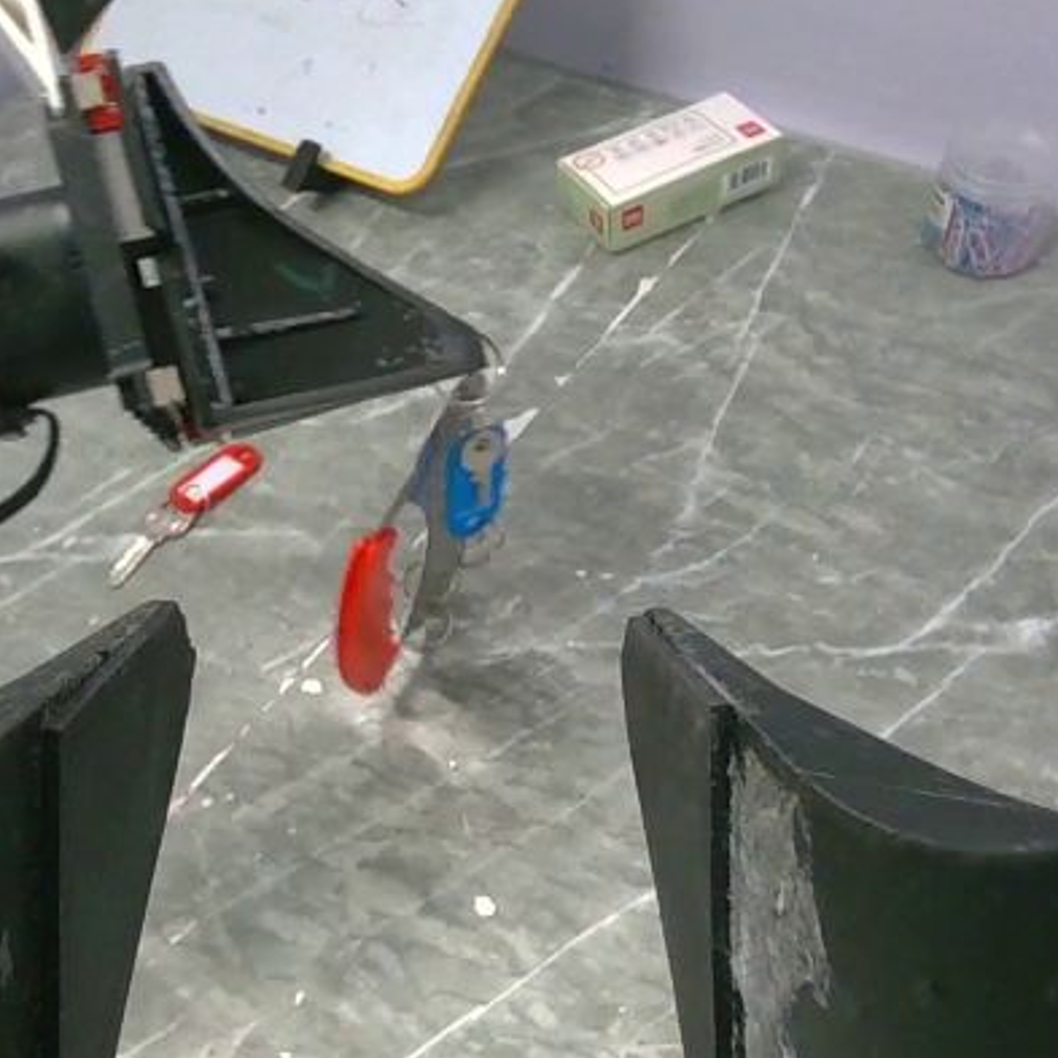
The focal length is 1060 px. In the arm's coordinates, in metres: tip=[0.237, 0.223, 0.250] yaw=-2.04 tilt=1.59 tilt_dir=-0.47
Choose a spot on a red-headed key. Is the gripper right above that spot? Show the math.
Red-headed key: at (205, 485)
Where the gripper would land: (520, 1050)
Gap right in the image ≈ -0.137 m
Gap up in the image ≈ 0.241 m
Image right, in the arm's axes = (cos(yaw), sin(yaw)) = (cos(-2.04), sin(-2.04)) = (-0.452, -0.892)
Image up, in the arm's axes = (-sin(yaw), cos(yaw)) = (0.892, -0.452)
Move = gap right × image right + gap up × image up = -0.137 × (-0.452, -0.892) + 0.241 × (0.892, -0.452) = (0.277, 0.013) m
Goal = tip + move = (0.237, 0.223) + (0.277, 0.013) = (0.514, 0.236) m
Length of the move = √(0.277² + 0.013²) = 0.277 m
Lined up (within 0.02 m)? 0.277 ≥ 0.02, so no
